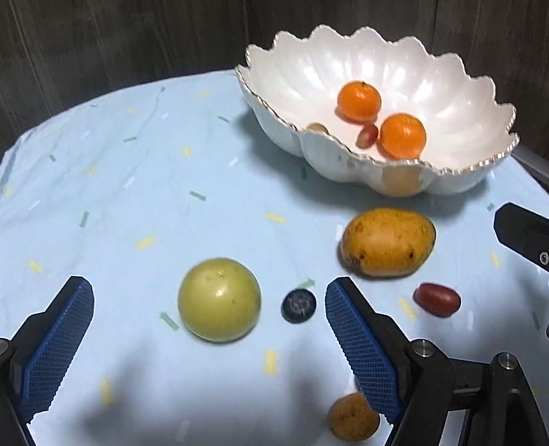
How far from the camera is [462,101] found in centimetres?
32.5

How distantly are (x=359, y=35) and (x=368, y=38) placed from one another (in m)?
0.013

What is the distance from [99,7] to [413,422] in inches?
21.28

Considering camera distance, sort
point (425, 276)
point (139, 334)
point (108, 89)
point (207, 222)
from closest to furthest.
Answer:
point (139, 334) < point (425, 276) < point (207, 222) < point (108, 89)

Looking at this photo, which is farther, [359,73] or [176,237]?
[359,73]

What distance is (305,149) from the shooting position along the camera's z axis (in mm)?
230

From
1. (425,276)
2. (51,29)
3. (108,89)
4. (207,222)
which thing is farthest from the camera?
(108,89)

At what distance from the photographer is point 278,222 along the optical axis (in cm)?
25.3

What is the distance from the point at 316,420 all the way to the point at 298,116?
0.920 ft

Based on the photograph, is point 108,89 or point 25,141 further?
point 108,89

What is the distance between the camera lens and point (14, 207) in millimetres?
242

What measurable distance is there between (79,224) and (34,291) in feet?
0.230

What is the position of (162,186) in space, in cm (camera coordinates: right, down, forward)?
(-9.6, -3.1, 27.3)

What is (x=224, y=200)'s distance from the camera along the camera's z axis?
10.45 inches

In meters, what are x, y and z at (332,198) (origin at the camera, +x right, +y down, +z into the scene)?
(0.048, -0.019, 0.272)

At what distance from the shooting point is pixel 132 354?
6.96 inches

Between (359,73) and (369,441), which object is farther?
(359,73)

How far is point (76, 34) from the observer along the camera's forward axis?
35.4 cm

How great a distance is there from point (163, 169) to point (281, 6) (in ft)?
1.501

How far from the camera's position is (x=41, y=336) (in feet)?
0.224

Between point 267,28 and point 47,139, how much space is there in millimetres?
484

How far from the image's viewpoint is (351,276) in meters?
0.224

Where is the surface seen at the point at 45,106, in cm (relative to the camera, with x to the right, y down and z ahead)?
(-32.8, -16.6, 37.5)
